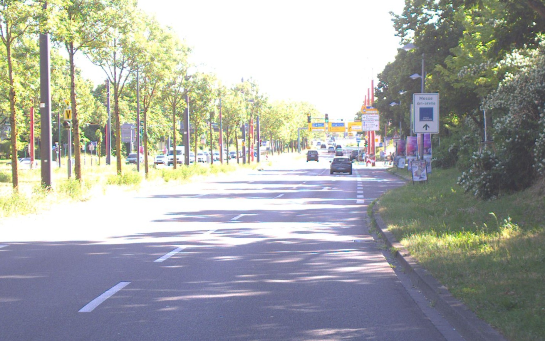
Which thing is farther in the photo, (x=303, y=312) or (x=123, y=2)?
(x=123, y=2)

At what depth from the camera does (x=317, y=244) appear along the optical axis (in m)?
22.4

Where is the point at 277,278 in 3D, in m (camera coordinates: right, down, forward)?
(0.07, 1.34, 16.53)

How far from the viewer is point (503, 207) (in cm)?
2861

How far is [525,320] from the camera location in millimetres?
10630

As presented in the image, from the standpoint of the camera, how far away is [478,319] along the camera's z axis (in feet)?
37.2

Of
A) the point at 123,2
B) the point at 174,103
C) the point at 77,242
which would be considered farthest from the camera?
the point at 174,103

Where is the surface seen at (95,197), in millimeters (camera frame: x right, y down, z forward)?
(-5200, 773, 38705)

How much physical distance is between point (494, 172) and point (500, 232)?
10881mm

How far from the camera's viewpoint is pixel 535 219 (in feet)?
78.9

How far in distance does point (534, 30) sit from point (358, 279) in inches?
406

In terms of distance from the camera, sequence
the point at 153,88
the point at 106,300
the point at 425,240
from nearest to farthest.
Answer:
the point at 106,300 < the point at 425,240 < the point at 153,88

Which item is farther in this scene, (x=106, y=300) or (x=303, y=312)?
(x=106, y=300)

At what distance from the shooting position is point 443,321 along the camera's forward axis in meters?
12.3

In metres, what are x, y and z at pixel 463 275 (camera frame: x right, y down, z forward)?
(2.15, 1.17, 14.88)

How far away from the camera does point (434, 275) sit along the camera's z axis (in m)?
15.4

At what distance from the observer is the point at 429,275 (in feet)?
50.6

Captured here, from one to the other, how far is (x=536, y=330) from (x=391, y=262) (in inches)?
342

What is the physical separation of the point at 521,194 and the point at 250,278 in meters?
15.5

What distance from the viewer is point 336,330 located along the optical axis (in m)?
11.7

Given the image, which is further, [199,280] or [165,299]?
[199,280]

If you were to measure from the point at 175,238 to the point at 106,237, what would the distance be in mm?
1258

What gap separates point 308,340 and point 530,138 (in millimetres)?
22816
